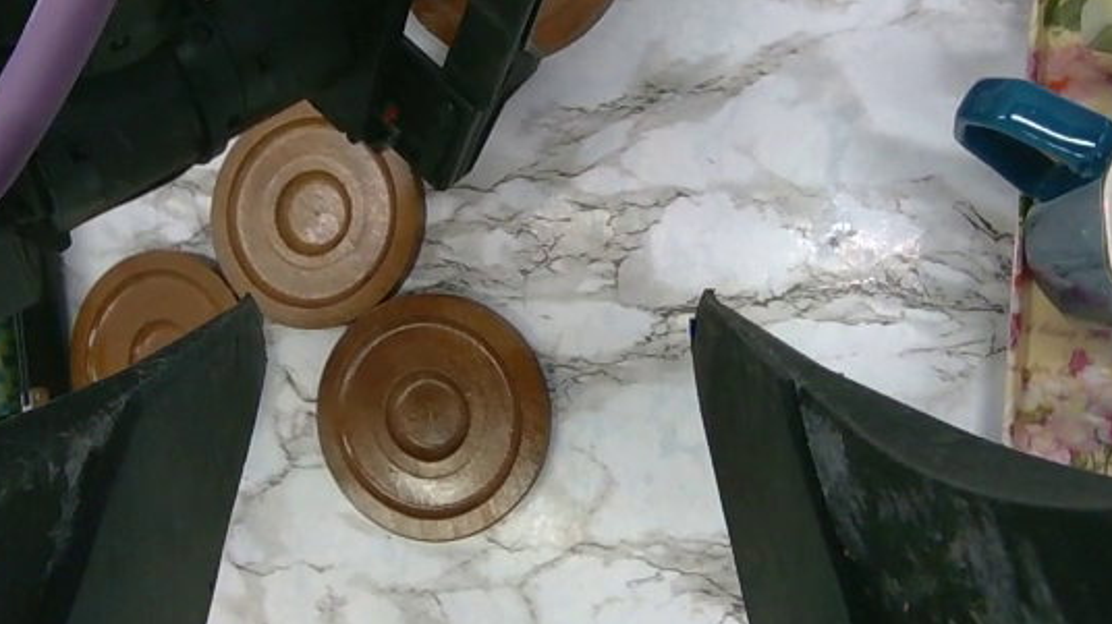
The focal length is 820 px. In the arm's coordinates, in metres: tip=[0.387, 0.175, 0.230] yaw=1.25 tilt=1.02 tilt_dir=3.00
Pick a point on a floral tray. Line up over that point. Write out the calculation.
Floral tray: pixel (1088, 388)
Spot straight below the gripper: (633, 320)
Error right in the image ≈ 0.169 m
Error up in the image ≈ -0.027 m
Image right, in the arm's axes = (cos(yaw), sin(yaw)) = (cos(1.25), sin(1.25)) = (0.315, 0.949)
Image up, in the arm's axes = (-sin(yaw), cos(yaw)) = (-0.949, 0.315)
Move = error right * image right + error up * image up = 0.169 * (0.315, 0.949) + (-0.027) * (-0.949, 0.315) = (0.079, 0.152) m
Goal = tip + move = (0.387, 0.175) + (0.079, 0.152) = (0.466, 0.327) m
Distance to move = sqrt(0.079^2 + 0.152^2) = 0.171 m
Lined up already (within 0.02 m)? 0.171 >= 0.02, so no
